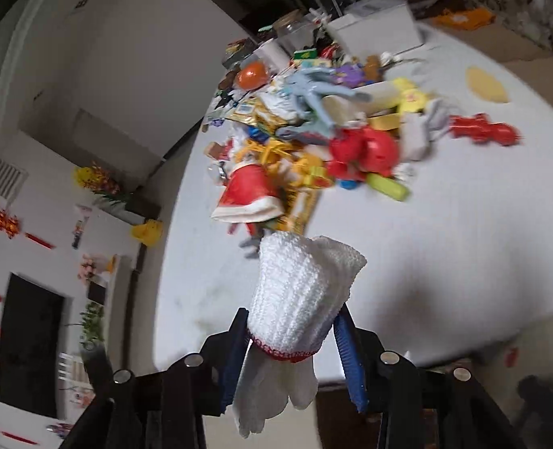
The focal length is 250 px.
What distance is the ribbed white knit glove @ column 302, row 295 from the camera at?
100 mm
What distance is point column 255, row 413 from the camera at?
97 mm
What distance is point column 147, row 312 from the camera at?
2074 mm
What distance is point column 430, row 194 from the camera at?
228 mm
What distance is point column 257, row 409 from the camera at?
98 mm
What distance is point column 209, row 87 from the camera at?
3007 mm
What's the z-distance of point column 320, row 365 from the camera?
220 mm
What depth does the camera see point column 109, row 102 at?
2826 mm
